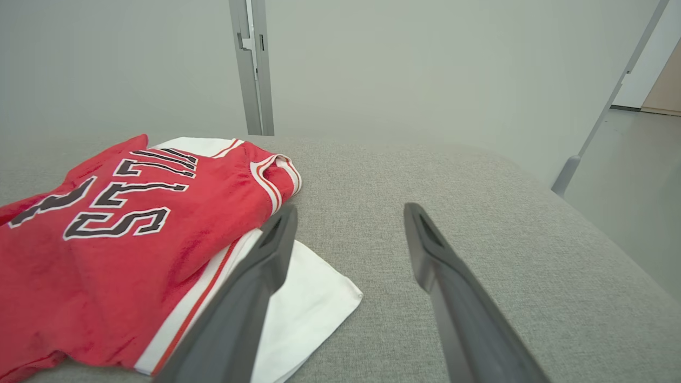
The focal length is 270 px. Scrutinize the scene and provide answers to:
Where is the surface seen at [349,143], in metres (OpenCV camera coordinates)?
(0.016, -0.083, 0.460)

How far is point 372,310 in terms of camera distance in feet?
0.667

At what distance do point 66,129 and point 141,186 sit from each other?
83.7cm

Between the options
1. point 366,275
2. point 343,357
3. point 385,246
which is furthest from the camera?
point 385,246

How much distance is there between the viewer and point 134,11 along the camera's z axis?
0.590 m

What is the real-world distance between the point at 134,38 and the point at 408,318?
2.747 feet

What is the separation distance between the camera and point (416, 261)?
0.090 meters

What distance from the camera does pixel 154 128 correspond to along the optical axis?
2.430 feet

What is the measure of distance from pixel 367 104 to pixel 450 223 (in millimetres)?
521

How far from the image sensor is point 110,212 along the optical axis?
20.0 cm

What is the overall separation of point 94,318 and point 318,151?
1.044ft

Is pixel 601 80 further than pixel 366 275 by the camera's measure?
Yes

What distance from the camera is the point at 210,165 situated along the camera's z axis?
0.266m

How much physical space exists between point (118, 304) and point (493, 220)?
1.136 feet

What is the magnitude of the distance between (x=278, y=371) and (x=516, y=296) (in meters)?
0.200

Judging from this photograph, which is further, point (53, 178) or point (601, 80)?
point (601, 80)

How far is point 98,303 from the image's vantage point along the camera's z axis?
6.38 inches

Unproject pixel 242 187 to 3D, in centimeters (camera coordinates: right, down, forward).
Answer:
(-8.6, -0.4, 23.2)

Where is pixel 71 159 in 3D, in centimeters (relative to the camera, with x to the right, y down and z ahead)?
(-36.6, -4.4, 34.6)

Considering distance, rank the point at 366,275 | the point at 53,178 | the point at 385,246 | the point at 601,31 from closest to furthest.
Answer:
the point at 366,275
the point at 385,246
the point at 53,178
the point at 601,31

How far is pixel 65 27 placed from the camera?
0.599m

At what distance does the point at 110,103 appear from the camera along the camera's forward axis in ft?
2.310

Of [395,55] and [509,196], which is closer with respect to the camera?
[509,196]
